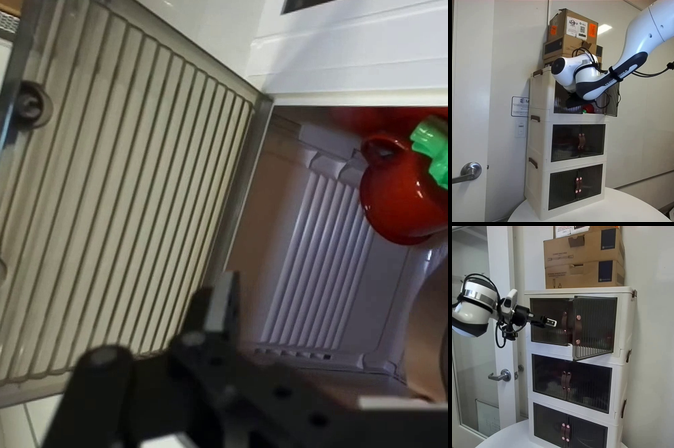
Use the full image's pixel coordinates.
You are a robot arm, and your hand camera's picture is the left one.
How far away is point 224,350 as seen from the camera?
0.370ft

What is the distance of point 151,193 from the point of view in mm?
312

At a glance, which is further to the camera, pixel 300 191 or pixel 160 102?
pixel 300 191

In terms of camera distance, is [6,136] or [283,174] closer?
[6,136]

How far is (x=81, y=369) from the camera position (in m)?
0.107

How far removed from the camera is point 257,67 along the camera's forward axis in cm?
37.8

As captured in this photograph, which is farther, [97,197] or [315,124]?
[315,124]

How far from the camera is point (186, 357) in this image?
0.363ft

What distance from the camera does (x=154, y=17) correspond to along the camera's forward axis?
26.4 centimetres

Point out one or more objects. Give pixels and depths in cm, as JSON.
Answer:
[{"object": "red mug", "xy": [408, 193], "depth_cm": 41.0}]

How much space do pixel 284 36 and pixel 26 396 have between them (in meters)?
0.276

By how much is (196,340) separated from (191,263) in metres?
0.259

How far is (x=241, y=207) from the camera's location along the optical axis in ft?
1.303

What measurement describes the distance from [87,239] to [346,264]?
31.7 cm

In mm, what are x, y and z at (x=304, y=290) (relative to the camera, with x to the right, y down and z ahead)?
(84, 69, 506)

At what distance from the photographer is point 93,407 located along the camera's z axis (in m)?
0.095

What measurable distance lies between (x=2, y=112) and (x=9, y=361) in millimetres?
119

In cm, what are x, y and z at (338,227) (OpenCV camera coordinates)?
(11.9, 0.3, 50.2)
